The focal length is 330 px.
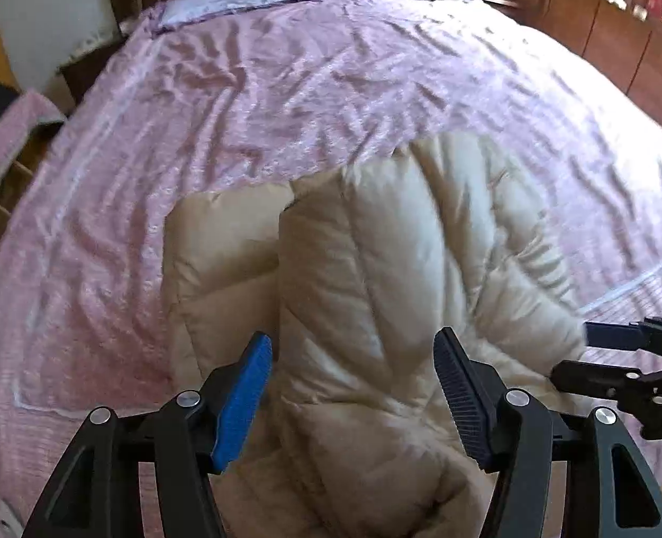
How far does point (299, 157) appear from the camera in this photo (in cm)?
36.1

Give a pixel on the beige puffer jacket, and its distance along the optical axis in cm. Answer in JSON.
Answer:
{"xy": [384, 300], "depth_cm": 12.7}

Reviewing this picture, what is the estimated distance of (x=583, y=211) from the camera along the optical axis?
30.1 cm

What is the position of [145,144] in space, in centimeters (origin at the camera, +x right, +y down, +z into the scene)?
(-30.6, -19.8, 43.9)

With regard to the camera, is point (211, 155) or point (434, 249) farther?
point (211, 155)

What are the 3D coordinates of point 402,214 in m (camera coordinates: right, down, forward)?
(0.029, -0.023, 0.131)

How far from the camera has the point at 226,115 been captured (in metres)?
0.435

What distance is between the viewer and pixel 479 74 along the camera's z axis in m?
0.508

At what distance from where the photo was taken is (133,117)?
1.687 ft

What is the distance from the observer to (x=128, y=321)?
10.04 inches

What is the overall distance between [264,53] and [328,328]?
68.6 cm

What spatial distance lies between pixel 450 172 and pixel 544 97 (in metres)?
0.558

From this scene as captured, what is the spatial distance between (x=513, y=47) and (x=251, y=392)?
102.1 cm

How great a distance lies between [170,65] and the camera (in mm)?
655

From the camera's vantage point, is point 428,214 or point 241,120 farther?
point 241,120

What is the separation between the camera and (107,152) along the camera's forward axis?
44.3 cm

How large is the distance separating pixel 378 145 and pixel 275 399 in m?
0.329

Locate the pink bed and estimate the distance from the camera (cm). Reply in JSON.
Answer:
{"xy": [304, 77], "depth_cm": 49.5}

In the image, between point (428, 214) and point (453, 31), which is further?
point (453, 31)
